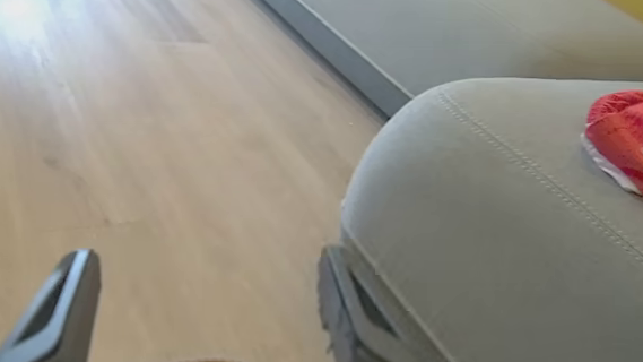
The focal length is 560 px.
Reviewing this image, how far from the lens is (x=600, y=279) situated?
0.529m

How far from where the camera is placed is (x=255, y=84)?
1305 mm

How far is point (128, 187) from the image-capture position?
2.822 ft

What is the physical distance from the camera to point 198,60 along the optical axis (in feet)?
4.279

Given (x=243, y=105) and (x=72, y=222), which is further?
(x=243, y=105)

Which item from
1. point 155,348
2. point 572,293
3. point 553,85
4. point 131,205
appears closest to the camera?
point 572,293

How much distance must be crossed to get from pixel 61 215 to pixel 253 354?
1.126 ft

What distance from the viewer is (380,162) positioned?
715 millimetres

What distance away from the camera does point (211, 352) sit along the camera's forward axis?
2.210 ft

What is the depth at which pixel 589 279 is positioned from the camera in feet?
1.755

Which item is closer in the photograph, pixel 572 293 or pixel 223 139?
pixel 572 293

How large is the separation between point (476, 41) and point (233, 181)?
52.3 centimetres

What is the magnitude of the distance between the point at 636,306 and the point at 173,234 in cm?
57.2

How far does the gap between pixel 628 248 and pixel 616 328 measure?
70 mm

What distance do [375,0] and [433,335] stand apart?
0.862 metres

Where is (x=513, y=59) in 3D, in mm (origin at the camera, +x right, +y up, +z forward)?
(328, 212, 1047)

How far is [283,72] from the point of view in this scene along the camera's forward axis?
54.80 inches

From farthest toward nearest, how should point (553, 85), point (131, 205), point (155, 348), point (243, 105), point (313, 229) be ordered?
point (243, 105)
point (313, 229)
point (131, 205)
point (553, 85)
point (155, 348)

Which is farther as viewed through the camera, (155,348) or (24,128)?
(24,128)

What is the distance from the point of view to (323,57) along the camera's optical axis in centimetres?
154.0

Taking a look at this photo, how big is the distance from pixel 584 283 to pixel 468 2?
0.734 meters

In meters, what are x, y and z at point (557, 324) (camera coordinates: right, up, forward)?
(0.214, -0.132, 0.553)

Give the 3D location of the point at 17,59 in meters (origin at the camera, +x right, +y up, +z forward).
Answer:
(-0.605, 0.246, 1.042)
